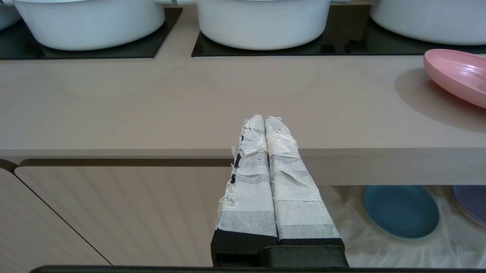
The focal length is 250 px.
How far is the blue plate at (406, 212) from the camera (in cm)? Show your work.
True span ≈ 18.9 cm
Edges: (366, 212), (439, 212)
Span in the image = 439 − 366 = 73 px
Depth = focal length × true span / span in the image = 250 × 18.9 / 73 = 64.7 cm
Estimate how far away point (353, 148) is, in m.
0.305
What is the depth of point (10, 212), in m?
0.407
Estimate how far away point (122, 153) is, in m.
0.315
